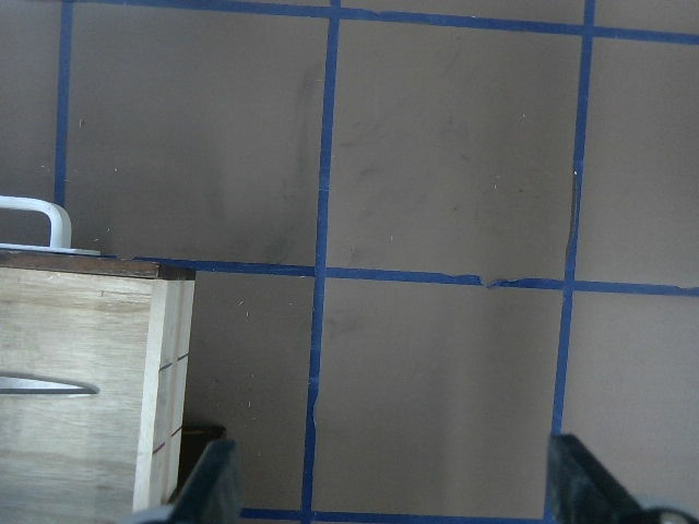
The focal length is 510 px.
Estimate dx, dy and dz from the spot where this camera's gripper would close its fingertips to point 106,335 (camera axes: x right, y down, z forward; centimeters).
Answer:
(-18.4, -0.7, 19.7)

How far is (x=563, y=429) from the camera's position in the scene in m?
0.493

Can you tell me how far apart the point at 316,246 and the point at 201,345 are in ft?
0.470

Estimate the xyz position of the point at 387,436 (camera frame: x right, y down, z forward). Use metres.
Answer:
(0.035, 0.166, 0.489)

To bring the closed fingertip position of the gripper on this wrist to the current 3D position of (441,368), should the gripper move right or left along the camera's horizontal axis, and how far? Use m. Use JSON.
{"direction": "right", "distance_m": 0.075}

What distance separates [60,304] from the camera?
35.5cm

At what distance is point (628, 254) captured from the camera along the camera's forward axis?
483mm

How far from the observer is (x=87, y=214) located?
1.533ft

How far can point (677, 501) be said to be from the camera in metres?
0.501

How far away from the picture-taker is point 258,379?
0.482 metres

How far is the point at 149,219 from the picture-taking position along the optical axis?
469mm

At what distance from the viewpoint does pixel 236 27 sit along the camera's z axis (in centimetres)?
45.9

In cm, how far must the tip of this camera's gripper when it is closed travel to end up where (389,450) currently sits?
35.2

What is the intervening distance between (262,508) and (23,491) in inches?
8.39

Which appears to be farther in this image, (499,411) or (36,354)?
(499,411)

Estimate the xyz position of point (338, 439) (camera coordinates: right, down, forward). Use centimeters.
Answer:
(-1.2, 16.9, 48.8)

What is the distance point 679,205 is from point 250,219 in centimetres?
40.6

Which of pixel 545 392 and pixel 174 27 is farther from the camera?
pixel 545 392

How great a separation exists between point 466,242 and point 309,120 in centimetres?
18.5

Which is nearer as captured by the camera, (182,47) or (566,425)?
(182,47)

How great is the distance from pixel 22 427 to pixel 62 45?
33.0cm

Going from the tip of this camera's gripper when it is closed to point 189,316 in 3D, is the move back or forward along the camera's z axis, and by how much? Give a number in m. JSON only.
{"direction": "forward", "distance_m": 0.202}

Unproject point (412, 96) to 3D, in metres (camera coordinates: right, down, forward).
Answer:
(0.057, -0.154, 0.467)

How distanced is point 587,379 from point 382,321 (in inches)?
8.13

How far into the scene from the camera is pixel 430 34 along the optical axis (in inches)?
18.26
